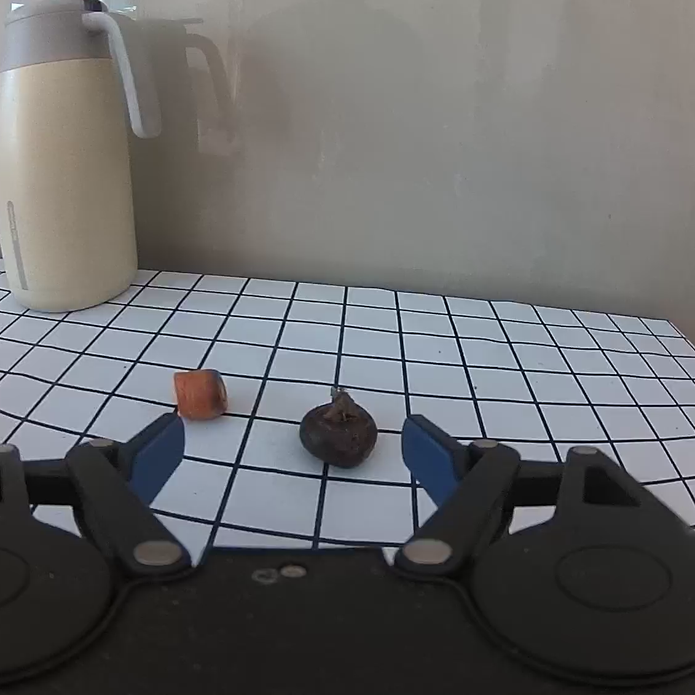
If the two vertical halves of the frame changed places, would the cream thermos jug be found to the left of the centre line?
no
If the image were flipped left-to-right, on which side of the cream thermos jug would the dark fruit at (337, 432) be, left or right?
left
From one position equally far from both, which of the cream thermos jug or the dark fruit at (337, 432) would only fit entirely in the frame at a wider zoom?
the cream thermos jug
Suppose the dark fruit at (337, 432) gets the label 'larger item' and the cream thermos jug gets 'smaller item'. Is that labeling mistaken?
yes
